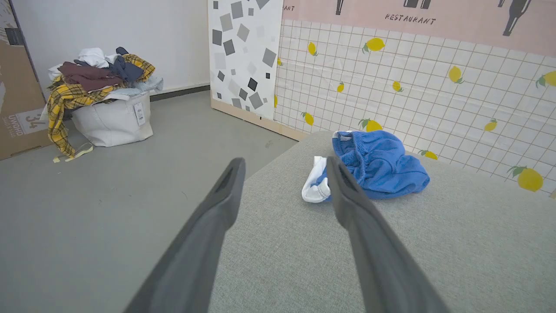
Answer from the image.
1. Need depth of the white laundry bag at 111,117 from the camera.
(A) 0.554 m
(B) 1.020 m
B
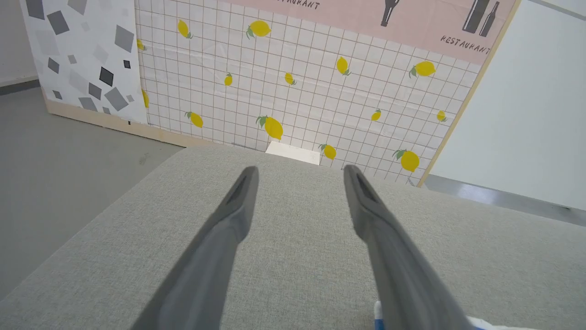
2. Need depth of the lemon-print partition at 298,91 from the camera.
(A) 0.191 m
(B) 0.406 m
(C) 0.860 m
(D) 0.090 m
C
